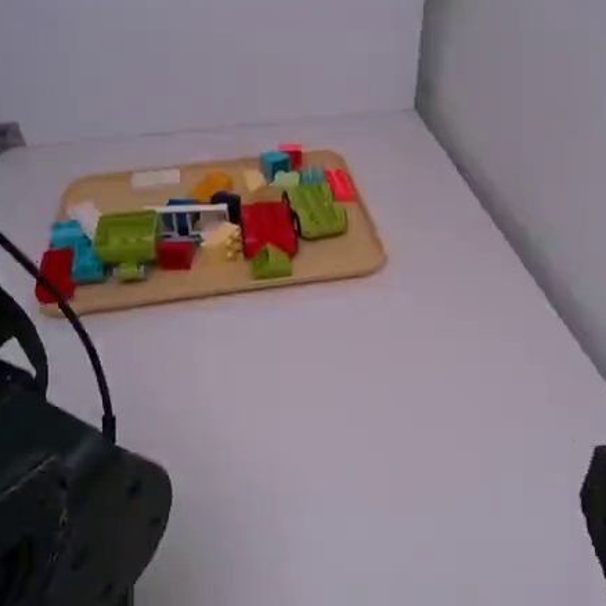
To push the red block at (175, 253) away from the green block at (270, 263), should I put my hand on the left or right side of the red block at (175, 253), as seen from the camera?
right
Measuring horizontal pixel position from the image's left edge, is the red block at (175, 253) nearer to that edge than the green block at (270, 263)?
yes
